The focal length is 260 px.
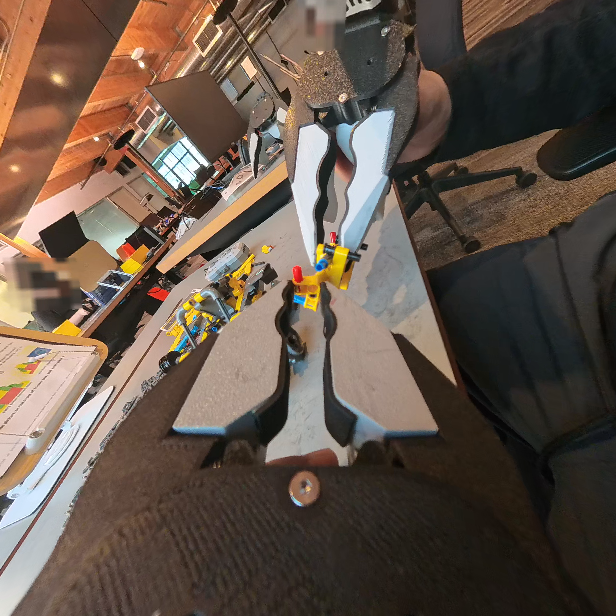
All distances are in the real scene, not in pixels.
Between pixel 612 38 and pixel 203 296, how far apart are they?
1.254 ft

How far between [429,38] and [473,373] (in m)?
1.17

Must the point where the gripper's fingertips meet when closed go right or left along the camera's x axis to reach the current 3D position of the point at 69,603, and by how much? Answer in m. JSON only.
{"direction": "left", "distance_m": 0.035}

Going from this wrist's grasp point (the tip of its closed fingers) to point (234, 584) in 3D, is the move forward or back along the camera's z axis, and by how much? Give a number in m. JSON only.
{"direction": "back", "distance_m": 0.113}

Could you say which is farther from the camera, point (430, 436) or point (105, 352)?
point (105, 352)

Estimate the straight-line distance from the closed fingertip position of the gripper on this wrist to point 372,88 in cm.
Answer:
13.1

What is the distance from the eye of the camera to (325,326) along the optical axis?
114 mm

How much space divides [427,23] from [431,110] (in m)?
1.08

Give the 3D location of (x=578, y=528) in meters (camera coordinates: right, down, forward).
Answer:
(0.174, 0.141, 0.166)

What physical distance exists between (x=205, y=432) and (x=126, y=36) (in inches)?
277.54

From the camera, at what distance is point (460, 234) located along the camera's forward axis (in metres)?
1.06

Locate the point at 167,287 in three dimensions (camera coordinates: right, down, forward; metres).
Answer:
(-1.655, -0.237, 3.055)

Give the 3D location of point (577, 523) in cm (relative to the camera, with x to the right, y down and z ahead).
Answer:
(17.5, 14.0, 16.8)

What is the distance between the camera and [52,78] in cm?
331.3

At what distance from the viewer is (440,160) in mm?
266

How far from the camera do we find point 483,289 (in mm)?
284

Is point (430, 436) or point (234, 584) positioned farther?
point (430, 436)

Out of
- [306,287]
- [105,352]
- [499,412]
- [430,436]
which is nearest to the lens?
[430,436]

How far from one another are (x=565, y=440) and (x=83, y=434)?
0.68 m

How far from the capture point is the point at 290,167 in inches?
7.54

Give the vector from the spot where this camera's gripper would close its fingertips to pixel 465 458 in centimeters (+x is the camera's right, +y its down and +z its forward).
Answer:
(3.6, 4.9, -9.4)

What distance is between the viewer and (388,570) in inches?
1.59

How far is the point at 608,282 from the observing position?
0.664ft

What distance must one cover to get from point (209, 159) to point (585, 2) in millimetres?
1192

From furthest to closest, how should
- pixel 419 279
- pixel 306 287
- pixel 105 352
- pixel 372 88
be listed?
pixel 105 352
pixel 419 279
pixel 372 88
pixel 306 287

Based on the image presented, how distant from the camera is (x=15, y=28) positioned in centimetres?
297.6

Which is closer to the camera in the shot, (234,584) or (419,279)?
(234,584)
